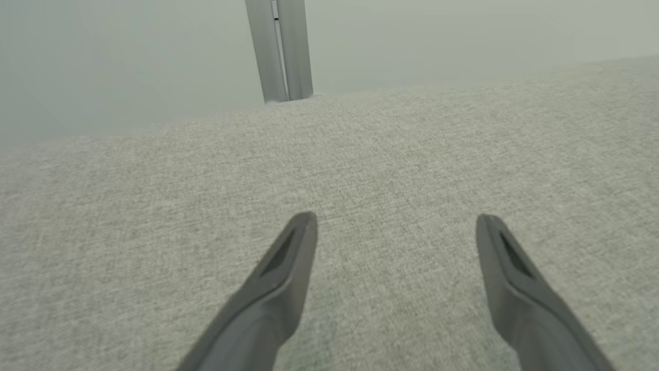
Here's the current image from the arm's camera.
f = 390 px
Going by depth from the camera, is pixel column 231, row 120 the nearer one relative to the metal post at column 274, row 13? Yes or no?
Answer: yes
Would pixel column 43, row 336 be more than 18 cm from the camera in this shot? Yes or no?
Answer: no
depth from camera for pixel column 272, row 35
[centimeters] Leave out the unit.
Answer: 54
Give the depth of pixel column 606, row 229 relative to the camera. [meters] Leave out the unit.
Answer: 0.13
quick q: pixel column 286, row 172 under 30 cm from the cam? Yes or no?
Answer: yes
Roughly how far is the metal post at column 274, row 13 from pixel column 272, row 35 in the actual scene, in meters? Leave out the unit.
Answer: 0.03
